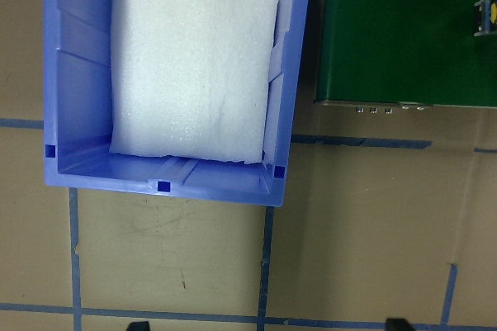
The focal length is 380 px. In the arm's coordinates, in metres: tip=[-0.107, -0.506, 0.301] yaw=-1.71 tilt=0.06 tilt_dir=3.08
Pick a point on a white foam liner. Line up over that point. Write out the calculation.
White foam liner: at (192, 76)
Going straight down, the gripper lands at: (245, 196)
Offset right in the picture: about -0.054 m
Offset up in the picture: about 0.137 m
Picture right, in the arm's axes = (cos(yaw), sin(yaw)) = (cos(-1.71), sin(-1.71)) = (-0.139, -0.990)
Picture up, in the arm's axes = (-sin(yaw), cos(yaw)) = (0.990, -0.139)
Move = offset right * picture right + offset up * picture up = -0.054 * (-0.139, -0.990) + 0.137 * (0.990, -0.139) = (0.143, 0.034) m
Goal = tip + move = (-0.107, -0.506) + (0.143, 0.034) = (0.036, -0.472) m
Length of the move = sqrt(0.143^2 + 0.034^2) = 0.147 m
Lined up already (within 0.02 m)? 0.147 >= 0.02, so no
